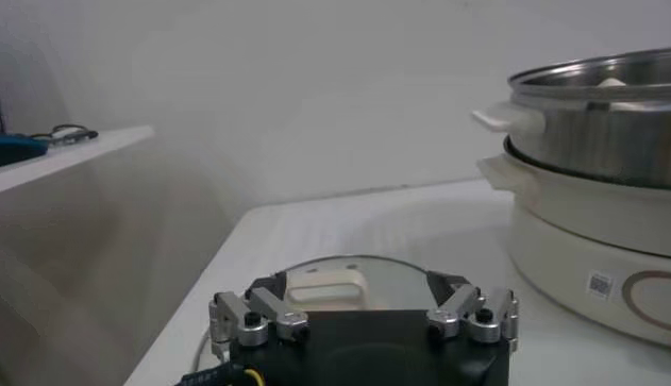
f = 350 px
Please tell me whether point <353, 208> or point <610, 148> is farther from the camera.
[A] point <353, 208>
[B] point <610, 148>

[A] point <353, 208>

Give the 3D distance separating point <287, 32> and point <403, 230>.
[A] 16.1 inches
[B] 11.1 inches

[A] 16.1 inches

please estimate depth for point <599, 240>
[A] 7.7 inches
[B] 11.4 inches

[B] 11.4 inches

If I'm looking through this camera, how far away is point <278, 164>?
[A] 28.5 inches
[B] 47.8 inches

[A] 28.5 inches

how far away is point <403, 230> from the camera in this shot
[A] 11.1 inches
[B] 43.6 inches
[C] 22.0 inches
[D] 5.6 inches

[C] 22.0 inches

How far back from the lens is point <287, 32>?
[A] 53.5 inches
[B] 17.1 inches
[C] 25.0 inches
[D] 36.6 inches

[C] 25.0 inches

Guess how far point <49, 316> is from the lens.
[A] 19.9 inches
[B] 35.3 inches

[B] 35.3 inches

How distant is point <599, 240> from point <49, 316>?
[A] 46.0 inches
[B] 32.3 inches
[C] 65.5 inches

[A] 46.0 inches

